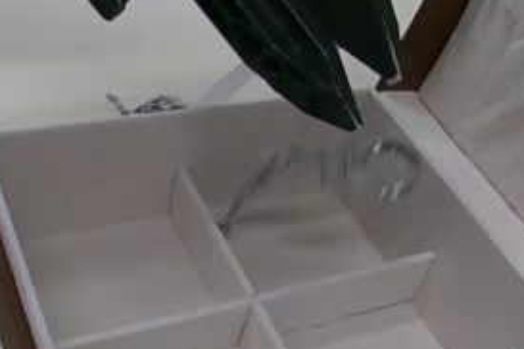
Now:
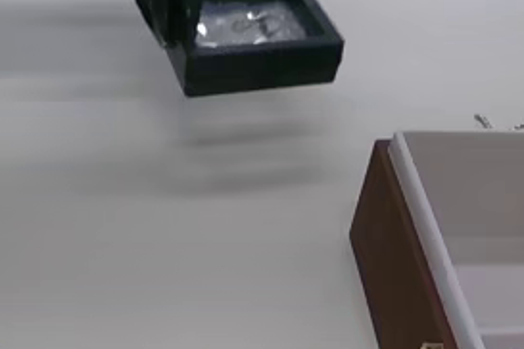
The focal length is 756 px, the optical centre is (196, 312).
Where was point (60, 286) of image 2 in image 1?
out of view
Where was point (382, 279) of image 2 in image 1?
out of view
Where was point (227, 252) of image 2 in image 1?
out of view
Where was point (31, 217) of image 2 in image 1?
out of view
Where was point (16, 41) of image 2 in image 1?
out of view
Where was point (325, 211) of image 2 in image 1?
out of view
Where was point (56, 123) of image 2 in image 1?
out of view
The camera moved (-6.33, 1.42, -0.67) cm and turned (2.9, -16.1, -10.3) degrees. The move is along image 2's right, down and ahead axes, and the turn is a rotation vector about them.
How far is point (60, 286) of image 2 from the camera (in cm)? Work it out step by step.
Same point in image 1: out of view, so can't triangulate
Estimated depth ≈ 29.6 cm
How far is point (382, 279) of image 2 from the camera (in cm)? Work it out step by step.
Same point in image 1: out of view, so can't triangulate
Estimated depth ≈ 27.9 cm
